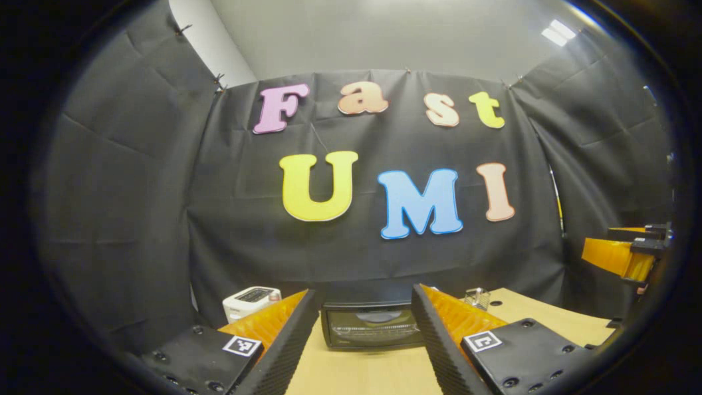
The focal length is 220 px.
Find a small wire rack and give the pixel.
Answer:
[478,297]

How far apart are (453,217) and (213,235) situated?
112.2cm

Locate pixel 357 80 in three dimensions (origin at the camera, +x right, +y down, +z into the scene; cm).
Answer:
(3.7, -81.4, 112.6)

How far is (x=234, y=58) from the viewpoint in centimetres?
182.4

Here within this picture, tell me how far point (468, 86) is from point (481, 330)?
1544mm

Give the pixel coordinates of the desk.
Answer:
[365, 390]

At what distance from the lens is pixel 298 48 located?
2027 mm

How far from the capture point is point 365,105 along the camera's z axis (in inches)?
41.12

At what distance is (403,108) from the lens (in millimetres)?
1028

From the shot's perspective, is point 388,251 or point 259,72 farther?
point 259,72

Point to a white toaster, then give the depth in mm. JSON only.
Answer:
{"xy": [250, 300], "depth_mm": 563}

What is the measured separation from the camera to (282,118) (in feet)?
3.481

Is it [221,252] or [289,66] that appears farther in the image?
[289,66]

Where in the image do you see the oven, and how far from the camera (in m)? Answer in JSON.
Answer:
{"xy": [372, 327], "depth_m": 0.490}

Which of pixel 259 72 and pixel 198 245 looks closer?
pixel 198 245

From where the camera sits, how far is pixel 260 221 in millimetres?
874

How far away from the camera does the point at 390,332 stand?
1.597 ft

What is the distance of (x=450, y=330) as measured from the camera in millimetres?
76

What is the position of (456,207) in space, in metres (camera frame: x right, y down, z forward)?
(0.480, 0.055, 0.886)

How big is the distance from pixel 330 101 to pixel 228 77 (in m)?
1.714

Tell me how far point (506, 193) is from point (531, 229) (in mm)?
272
